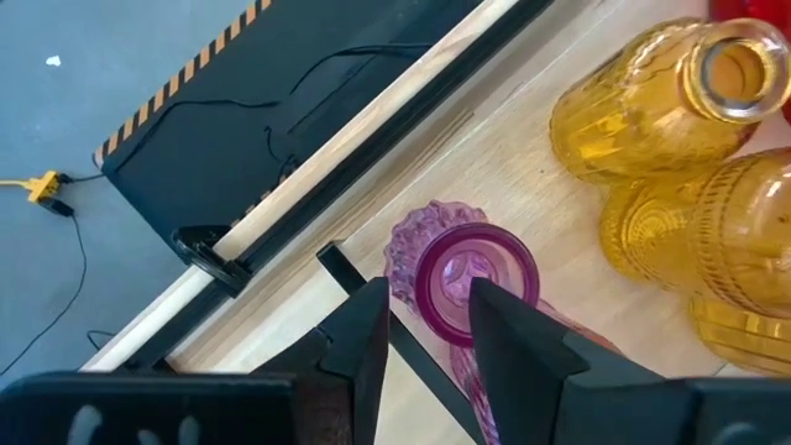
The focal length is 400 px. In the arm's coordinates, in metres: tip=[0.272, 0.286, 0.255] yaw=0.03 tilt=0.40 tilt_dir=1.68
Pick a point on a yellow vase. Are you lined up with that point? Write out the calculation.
Yellow vase: at (658, 116)
Spot straight below the gripper: (419, 259)
Offset right in the picture: about 0.090 m
Offset up in the picture: about 0.062 m
Picture right, in the arm's axes = (cos(yaw), sin(yaw)) = (cos(0.03), sin(0.03)) = (1.000, 0.030)
Picture up, in the arm's axes = (-sin(yaw), cos(yaw)) = (-0.030, 1.000)
Move = offset right * picture right + offset up * picture up = 0.090 * (1.000, 0.030) + 0.062 * (-0.030, 1.000) = (0.088, 0.065) m
Target = tip + move = (0.272, 0.286) + (0.088, 0.065) = (0.360, 0.351) m
Distance to move = sqrt(0.088^2 + 0.065^2) = 0.109 m
Lined up (within 0.02 m)? 0.109 >= 0.02, so no
